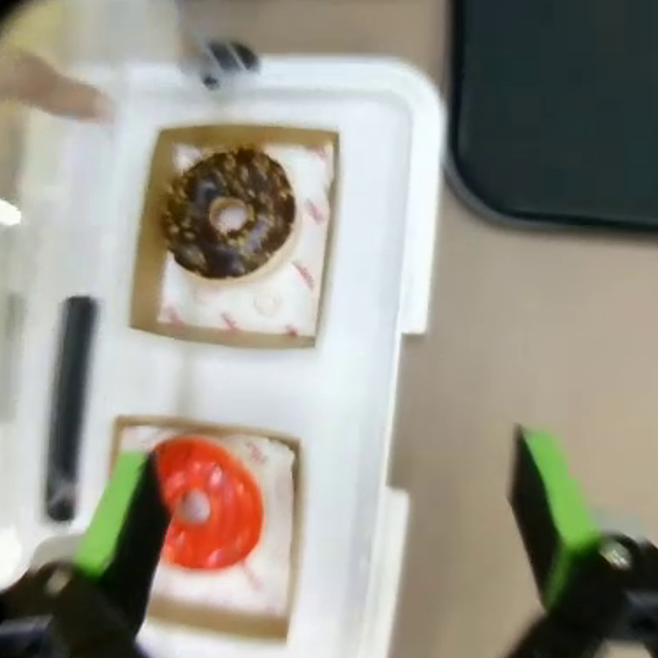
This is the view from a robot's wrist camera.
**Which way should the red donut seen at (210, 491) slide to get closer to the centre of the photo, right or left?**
Right.

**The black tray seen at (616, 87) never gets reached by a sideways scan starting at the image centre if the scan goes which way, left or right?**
Left.

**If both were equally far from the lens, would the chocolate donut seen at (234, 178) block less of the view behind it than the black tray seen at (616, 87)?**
Yes.

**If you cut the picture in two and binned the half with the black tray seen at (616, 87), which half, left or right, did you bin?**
Right.

